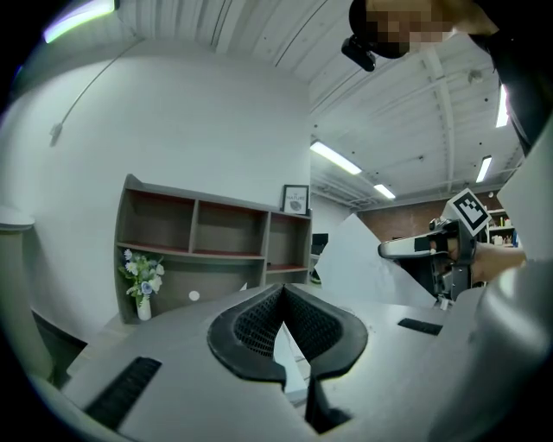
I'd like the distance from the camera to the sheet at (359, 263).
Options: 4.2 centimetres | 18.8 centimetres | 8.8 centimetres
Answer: 18.8 centimetres
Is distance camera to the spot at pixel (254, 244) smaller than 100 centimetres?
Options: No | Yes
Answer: Yes
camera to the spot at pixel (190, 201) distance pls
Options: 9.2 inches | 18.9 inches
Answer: 18.9 inches
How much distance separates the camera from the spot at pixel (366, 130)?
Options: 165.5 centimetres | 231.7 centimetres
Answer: 165.5 centimetres
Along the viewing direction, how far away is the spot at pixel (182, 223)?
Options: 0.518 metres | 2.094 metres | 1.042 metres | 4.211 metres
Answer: 0.518 metres
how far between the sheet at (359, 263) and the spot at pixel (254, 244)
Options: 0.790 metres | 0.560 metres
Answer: 0.560 metres
